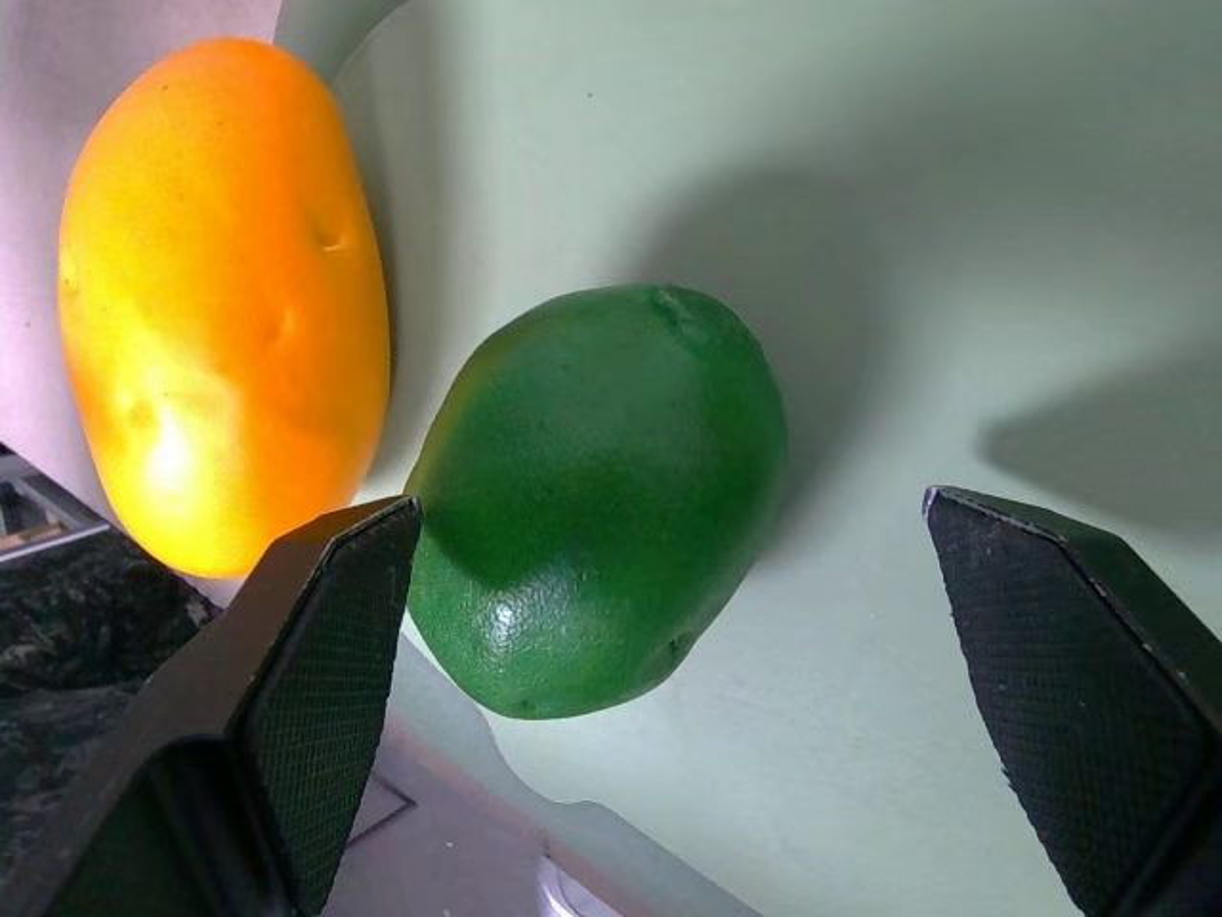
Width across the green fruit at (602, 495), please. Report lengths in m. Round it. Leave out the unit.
0.05
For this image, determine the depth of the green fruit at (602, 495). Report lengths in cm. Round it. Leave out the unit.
9
